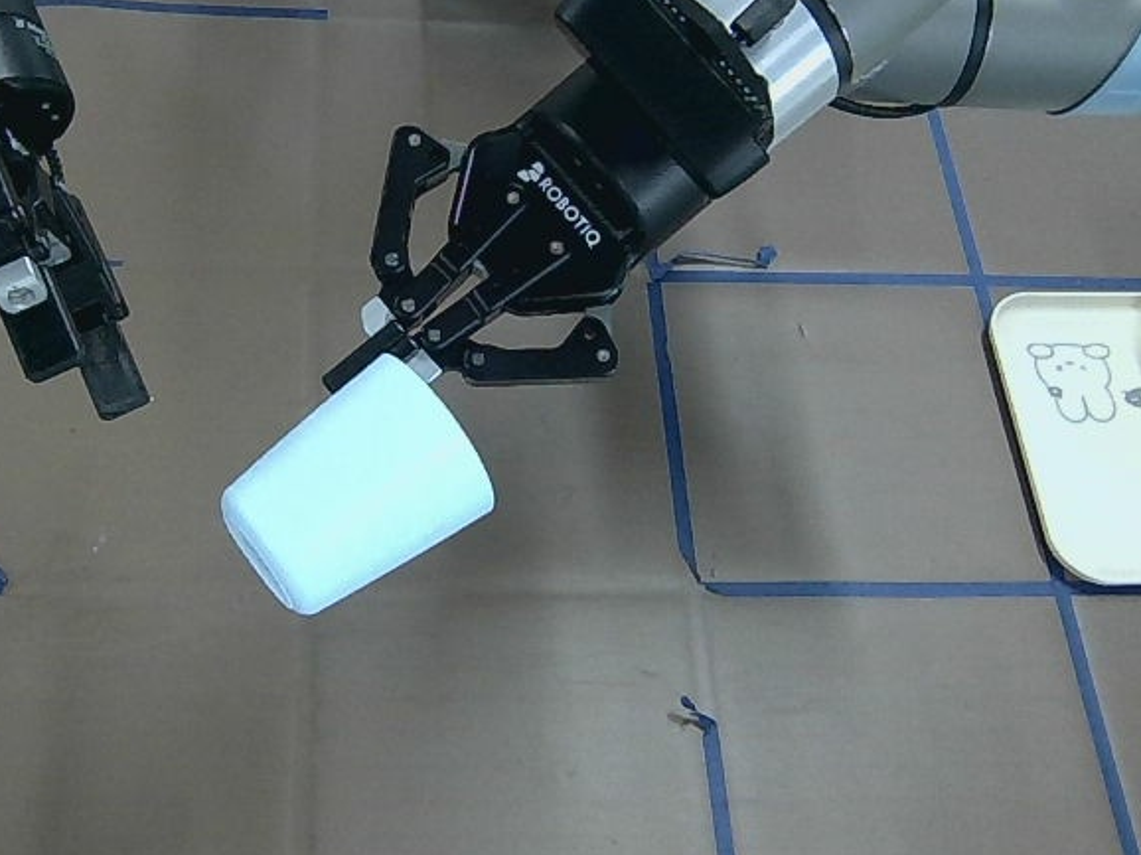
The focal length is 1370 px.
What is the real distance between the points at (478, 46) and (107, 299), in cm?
58.2
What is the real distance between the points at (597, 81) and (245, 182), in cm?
52.2
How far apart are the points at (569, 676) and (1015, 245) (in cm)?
48.1
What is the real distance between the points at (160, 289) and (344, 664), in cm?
29.9
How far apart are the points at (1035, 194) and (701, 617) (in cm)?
44.7
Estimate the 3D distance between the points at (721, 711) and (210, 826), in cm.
30.9
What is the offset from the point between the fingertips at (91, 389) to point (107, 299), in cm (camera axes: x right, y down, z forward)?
-0.5, -3.8, 4.9
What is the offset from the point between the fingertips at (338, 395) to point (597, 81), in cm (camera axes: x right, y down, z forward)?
9.9, -11.9, -1.9
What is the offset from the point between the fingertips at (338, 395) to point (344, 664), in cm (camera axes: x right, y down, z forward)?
-1.4, 16.4, 29.0
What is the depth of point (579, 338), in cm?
52.8
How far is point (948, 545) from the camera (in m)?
0.892
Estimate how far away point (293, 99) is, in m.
1.044
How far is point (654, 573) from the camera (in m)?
0.868
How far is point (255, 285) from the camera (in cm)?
95.7
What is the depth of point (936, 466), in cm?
91.6
